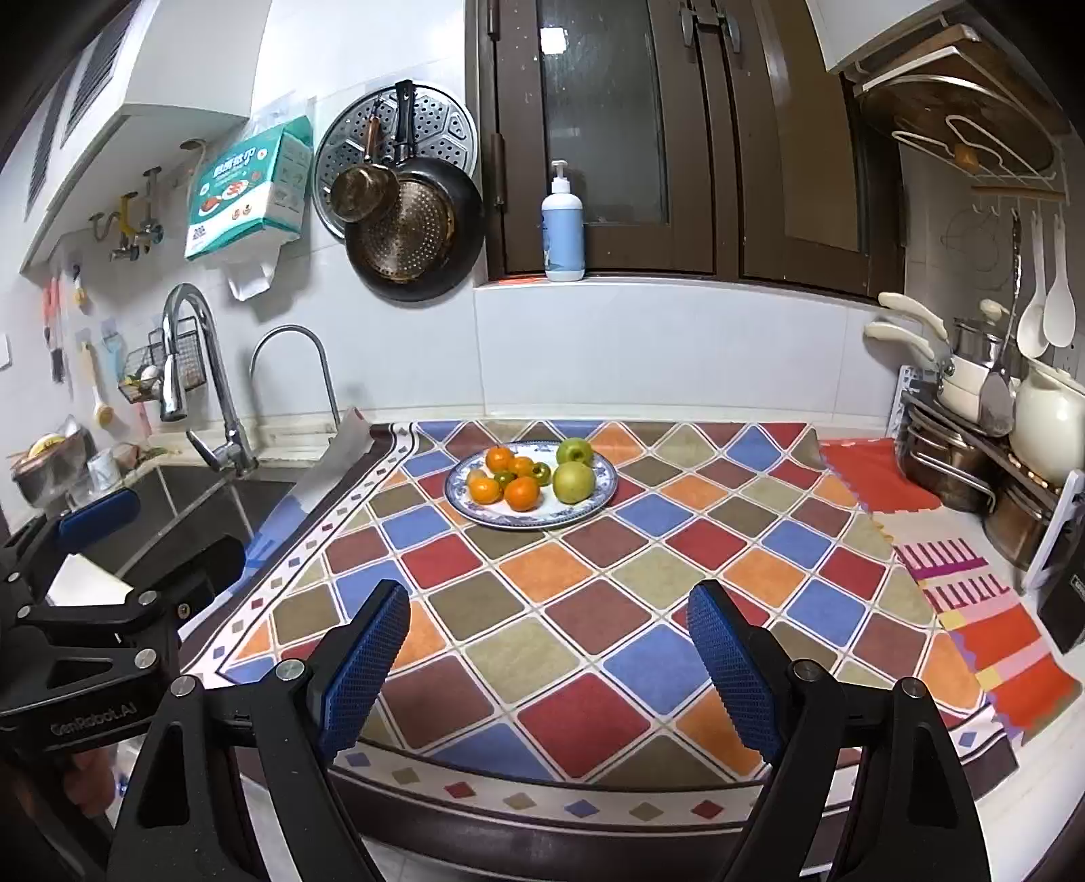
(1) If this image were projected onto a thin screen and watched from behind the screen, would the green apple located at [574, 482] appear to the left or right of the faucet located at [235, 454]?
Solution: left
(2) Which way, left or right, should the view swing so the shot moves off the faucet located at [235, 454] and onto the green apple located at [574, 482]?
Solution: right
